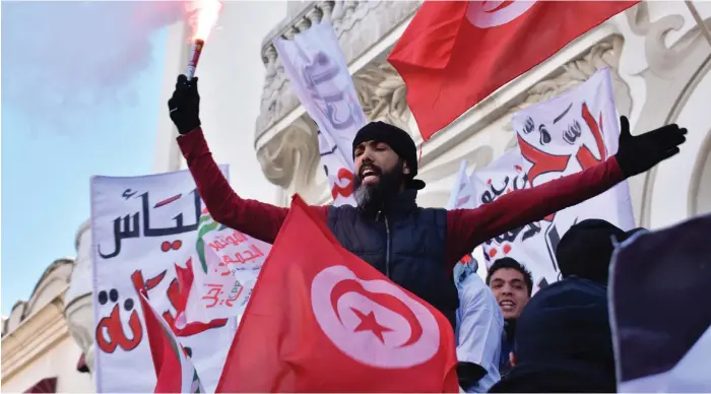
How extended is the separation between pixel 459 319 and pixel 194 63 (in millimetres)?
1696

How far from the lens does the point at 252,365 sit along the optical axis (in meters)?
3.70

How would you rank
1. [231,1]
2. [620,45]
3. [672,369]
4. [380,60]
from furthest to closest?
1. [231,1]
2. [380,60]
3. [620,45]
4. [672,369]

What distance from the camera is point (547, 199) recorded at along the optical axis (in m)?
4.20

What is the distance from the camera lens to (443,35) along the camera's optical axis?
6.79m

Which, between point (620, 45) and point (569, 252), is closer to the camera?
point (569, 252)

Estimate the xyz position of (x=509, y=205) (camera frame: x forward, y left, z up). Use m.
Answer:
(4.27, -0.51, -0.03)

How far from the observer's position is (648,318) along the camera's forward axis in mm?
2916

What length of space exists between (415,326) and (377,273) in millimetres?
232

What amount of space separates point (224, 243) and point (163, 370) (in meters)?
2.57

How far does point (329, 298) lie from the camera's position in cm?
387

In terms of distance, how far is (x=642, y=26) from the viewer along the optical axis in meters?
8.30

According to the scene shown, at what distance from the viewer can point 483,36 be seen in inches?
269

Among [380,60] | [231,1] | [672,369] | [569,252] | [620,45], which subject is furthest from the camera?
[231,1]

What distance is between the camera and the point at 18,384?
20.3 meters

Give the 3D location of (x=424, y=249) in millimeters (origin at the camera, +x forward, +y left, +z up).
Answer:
(4223, -224, -171)

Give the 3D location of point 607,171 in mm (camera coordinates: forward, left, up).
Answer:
(4086, -798, 82)

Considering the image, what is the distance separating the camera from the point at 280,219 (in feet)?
14.4

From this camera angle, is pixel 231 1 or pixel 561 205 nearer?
pixel 561 205

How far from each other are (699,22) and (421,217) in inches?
102

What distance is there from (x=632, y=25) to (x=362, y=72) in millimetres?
3064

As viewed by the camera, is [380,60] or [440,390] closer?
[440,390]

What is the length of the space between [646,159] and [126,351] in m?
4.44
